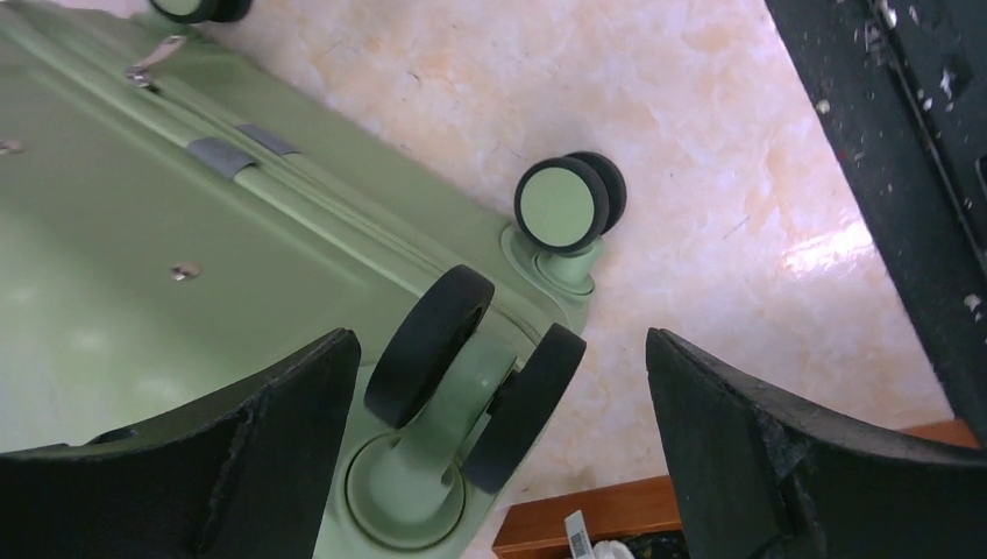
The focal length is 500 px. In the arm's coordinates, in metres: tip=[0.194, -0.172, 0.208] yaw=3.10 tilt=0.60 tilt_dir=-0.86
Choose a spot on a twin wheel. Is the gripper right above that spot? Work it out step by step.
Twin wheel: pixel (470, 372)
Spot straight below the gripper: (637, 185)
Error right in the image ≈ -0.008 m
Error up in the image ≈ -0.008 m
Image right, in the arm's axes = (cos(yaw), sin(yaw)) = (cos(3.10), sin(3.10)) = (-0.999, 0.042)
Image up, in the arm's axes = (-sin(yaw), cos(yaw)) = (-0.042, -0.999)
Move = error right × image right + error up × image up = -0.008 × (-0.999, 0.042) + (-0.008) × (-0.042, -0.999) = (0.008, 0.008) m
Target = tip + move = (0.194, -0.172) + (0.008, 0.008) = (0.202, -0.164) m
Distance to move = √(0.008² + 0.008²) = 0.011 m
Lined up (within 0.02 m)? 0.011 < 0.02, so yes
